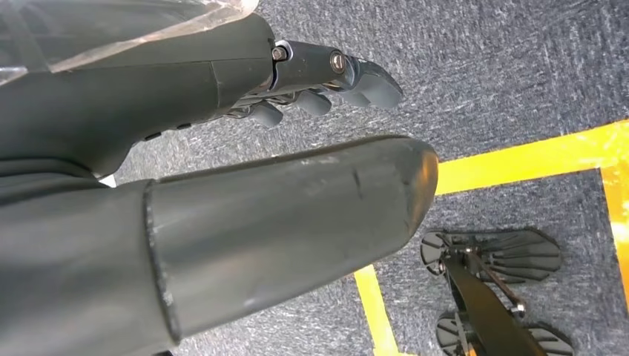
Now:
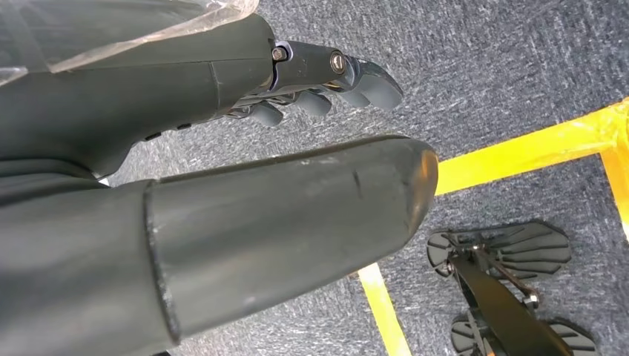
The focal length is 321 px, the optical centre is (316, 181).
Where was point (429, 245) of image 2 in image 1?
[423, 243]
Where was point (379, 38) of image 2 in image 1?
[391, 32]
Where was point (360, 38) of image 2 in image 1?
[371, 31]
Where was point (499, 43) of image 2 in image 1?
[512, 48]
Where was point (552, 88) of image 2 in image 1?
[561, 99]
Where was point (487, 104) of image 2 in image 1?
[494, 109]
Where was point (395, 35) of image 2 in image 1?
[408, 30]
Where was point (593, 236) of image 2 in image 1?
[583, 248]
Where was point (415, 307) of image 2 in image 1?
[404, 301]
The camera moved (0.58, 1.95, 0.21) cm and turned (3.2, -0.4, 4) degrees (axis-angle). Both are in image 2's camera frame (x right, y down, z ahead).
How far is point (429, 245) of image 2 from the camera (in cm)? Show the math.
Same point in image 1: (423, 243)
Lens distortion: small
Corrected for the turn = (423, 243) rotated by (-3.2, 0.4, -4) degrees = (432, 254)
Shift in y = 254 − 245 = 9 px, too small to triangulate
Depth ≈ 67.6 cm
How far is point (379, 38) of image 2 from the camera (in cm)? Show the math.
Same point in image 1: (391, 32)
Lens distortion: small
Corrected for the turn = (391, 32) rotated by (-3.2, 0.4, -4) degrees = (382, 48)
Shift in y = 48 − 38 = 10 px
Pixels from centre = 48 − 181 = -133 px
Depth = (focal length × move down − pixels from centre × move ahead) ÷ shift = (321 × 1.95 − (-133) × 0.21) ÷ 10 = (625.95 − (-27.93)) ÷ 10 = 653.88 ÷ 10 = 65.4 cm
